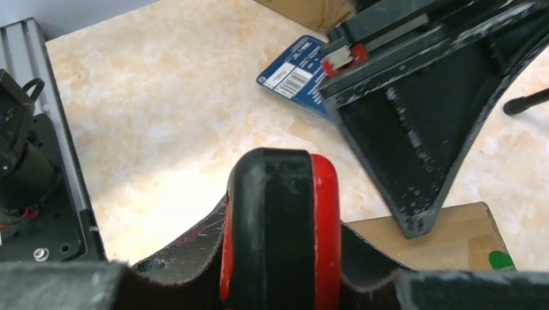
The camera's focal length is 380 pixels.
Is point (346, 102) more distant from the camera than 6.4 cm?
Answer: Yes.
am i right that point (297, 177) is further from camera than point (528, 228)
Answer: No.
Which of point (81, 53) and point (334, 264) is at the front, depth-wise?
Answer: Point (334, 264).
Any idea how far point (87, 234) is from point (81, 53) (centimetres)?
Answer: 28.0 cm.
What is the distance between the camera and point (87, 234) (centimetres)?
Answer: 39.5 cm.
